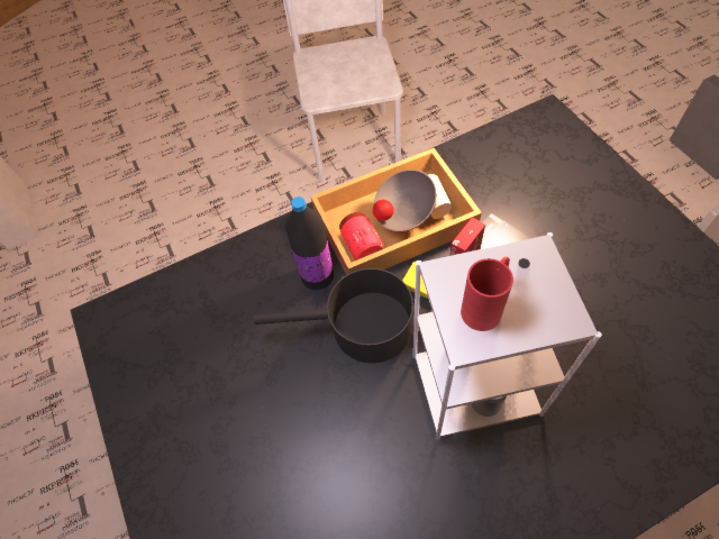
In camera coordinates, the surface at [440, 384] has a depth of 1.0 metres.
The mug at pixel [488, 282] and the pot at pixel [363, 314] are 0.6 metres apart.
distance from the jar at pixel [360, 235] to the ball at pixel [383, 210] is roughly 0.1 metres
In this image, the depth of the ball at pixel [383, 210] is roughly 1.4 metres.
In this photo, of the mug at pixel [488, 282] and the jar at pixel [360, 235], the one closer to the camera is the mug.
